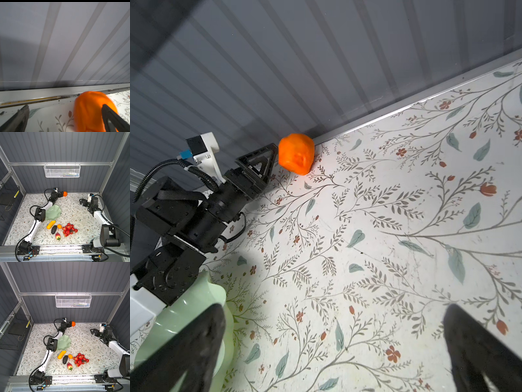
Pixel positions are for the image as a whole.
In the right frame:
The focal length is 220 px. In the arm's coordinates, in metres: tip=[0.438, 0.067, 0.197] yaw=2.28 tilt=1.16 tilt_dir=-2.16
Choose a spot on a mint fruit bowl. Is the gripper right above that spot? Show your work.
Mint fruit bowl: pixel (209, 289)
Spot straight below the gripper: (428, 339)
Gap right in the image ≈ -0.313 m
Gap up in the image ≈ 0.073 m
Image right, in the arm's axes = (cos(yaw), sin(yaw)) = (cos(2.28), sin(2.28)) = (-0.651, 0.759)
Image up, in the arm's axes = (-sin(yaw), cos(yaw)) = (-0.759, -0.651)
Move = gap right * image right + gap up * image up = -0.313 * (-0.651, 0.759) + 0.073 * (-0.759, -0.651) = (0.148, -0.285) m
Target = tip + move = (0.438, 0.067) + (0.148, -0.285) = (0.586, -0.218) m
Distance to move = sqrt(0.148^2 + (-0.285)^2) = 0.321 m
Lined up (within 0.02 m)? 0.321 >= 0.02, so no
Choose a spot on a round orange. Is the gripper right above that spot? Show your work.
Round orange: pixel (296, 153)
Spot straight below the gripper: (428, 339)
Gap right in the image ≈ -0.162 m
Gap up in the image ≈ 0.284 m
Image right, in the arm's axes = (cos(yaw), sin(yaw)) = (cos(2.28), sin(2.28)) = (-0.651, 0.759)
Image up, in the arm's axes = (-sin(yaw), cos(yaw)) = (-0.759, -0.651)
Move = gap right * image right + gap up * image up = -0.162 * (-0.651, 0.759) + 0.284 * (-0.759, -0.651) = (-0.110, -0.308) m
Target = tip + move = (0.438, 0.067) + (-0.110, -0.308) = (0.328, -0.241) m
Distance to move = sqrt((-0.110)^2 + (-0.308)^2) = 0.327 m
Lined up (within 0.02 m)? 0.327 >= 0.02, so no
